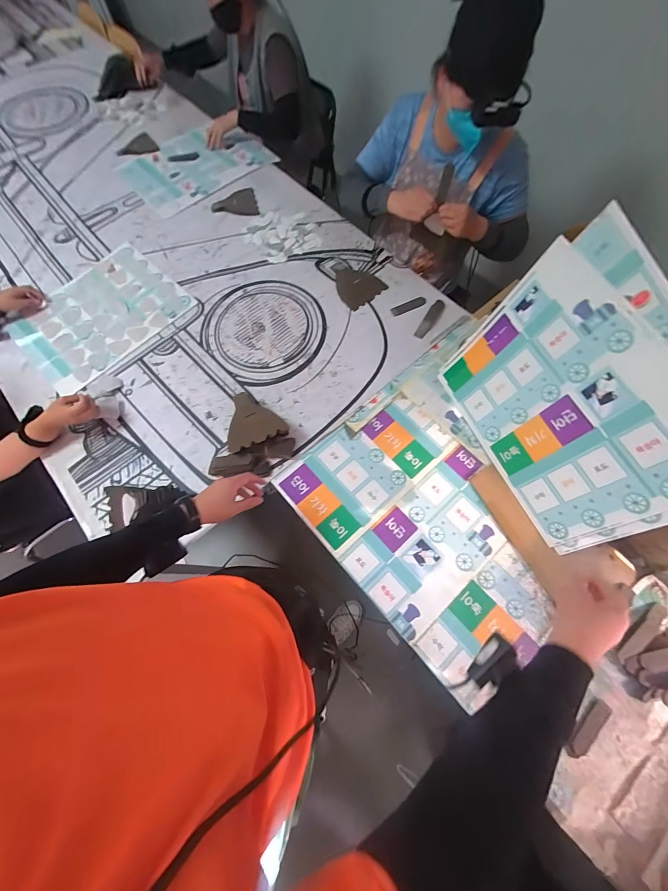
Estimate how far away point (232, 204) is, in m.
1.21
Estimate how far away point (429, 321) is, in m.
1.03
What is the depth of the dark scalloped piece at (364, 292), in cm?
106.9
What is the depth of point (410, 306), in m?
1.04
